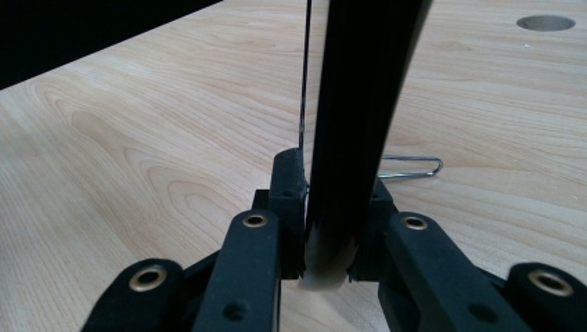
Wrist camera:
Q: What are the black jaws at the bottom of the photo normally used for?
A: They are used to grip and hold objects.
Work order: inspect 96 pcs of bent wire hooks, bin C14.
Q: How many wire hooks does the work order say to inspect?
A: 96 pcs
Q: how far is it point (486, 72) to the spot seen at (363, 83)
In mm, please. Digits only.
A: 270
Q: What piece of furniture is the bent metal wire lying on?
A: Table
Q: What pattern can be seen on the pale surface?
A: It has a wood-grain pattern of streaks and curved lines.
